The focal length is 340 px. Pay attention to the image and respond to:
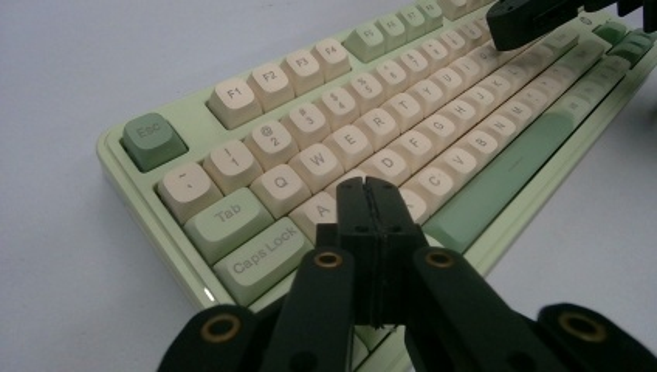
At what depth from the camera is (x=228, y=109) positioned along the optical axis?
142 mm

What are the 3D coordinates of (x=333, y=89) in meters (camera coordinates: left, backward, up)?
(-0.002, -0.159, 0.046)

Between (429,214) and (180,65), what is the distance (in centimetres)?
17.3

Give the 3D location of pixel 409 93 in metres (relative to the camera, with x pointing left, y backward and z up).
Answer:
(-0.041, -0.172, 0.047)

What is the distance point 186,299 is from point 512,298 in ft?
0.457

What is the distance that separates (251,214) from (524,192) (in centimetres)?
12.2

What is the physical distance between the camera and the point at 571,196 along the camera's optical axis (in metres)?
0.188

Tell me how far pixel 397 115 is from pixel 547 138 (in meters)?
0.080

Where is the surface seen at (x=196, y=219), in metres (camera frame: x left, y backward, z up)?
(0.046, -0.117, -0.011)

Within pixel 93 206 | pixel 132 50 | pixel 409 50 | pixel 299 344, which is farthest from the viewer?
pixel 132 50

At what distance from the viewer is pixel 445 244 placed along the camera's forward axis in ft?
0.424

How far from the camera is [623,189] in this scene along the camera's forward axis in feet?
0.644

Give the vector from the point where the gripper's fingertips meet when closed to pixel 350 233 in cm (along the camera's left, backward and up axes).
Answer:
(0.5, 3.9, -0.3)

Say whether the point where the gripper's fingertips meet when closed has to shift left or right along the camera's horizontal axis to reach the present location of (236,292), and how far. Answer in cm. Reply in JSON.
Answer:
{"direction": "left", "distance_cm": 4.0}

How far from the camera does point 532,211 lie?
0.151 meters

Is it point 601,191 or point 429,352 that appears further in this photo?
point 601,191

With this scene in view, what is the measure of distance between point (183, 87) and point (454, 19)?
181mm

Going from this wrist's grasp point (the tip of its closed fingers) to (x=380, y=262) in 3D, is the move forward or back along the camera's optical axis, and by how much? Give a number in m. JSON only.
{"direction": "back", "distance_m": 0.039}

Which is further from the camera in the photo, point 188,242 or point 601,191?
point 601,191

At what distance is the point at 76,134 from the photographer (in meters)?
0.169

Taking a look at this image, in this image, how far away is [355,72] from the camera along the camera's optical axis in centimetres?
18.0

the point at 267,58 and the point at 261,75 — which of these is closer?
the point at 261,75

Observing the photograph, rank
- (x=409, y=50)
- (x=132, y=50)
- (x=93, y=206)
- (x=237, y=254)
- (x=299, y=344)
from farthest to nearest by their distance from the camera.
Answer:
(x=132, y=50), (x=409, y=50), (x=93, y=206), (x=237, y=254), (x=299, y=344)

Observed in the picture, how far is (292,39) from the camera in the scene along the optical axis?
0.775ft

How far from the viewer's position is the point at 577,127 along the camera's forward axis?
0.190 meters

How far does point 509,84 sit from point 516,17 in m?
0.034

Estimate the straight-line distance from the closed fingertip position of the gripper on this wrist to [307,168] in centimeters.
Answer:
3.3
